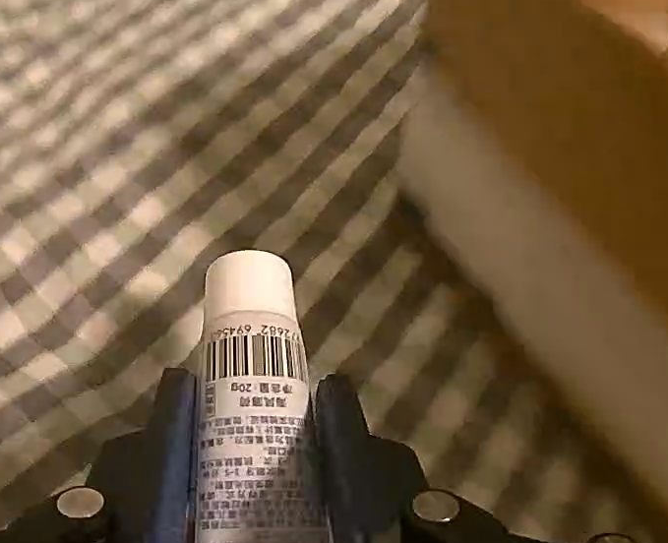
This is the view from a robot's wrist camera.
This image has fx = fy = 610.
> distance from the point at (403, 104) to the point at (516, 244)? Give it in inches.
4.4 inches
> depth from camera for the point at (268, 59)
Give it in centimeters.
23.0 centimeters
